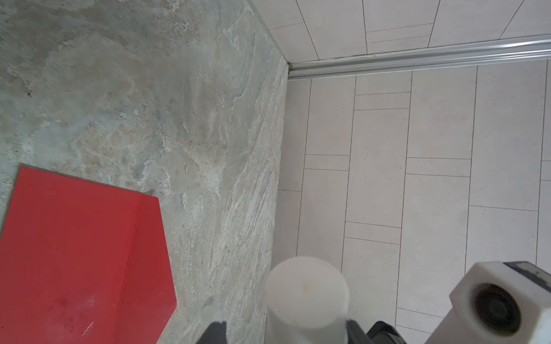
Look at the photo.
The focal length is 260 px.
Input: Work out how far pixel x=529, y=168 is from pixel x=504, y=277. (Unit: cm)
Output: ~59.9cm
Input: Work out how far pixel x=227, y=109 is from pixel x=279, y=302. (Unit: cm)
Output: ~40.1cm
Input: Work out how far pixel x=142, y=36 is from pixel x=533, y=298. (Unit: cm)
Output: ~36.4cm
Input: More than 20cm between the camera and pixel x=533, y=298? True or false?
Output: False
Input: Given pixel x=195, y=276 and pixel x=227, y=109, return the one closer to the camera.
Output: Pixel x=195, y=276
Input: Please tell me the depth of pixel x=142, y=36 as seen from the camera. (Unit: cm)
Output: ~29.0cm
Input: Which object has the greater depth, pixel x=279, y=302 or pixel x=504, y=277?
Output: Pixel x=504, y=277
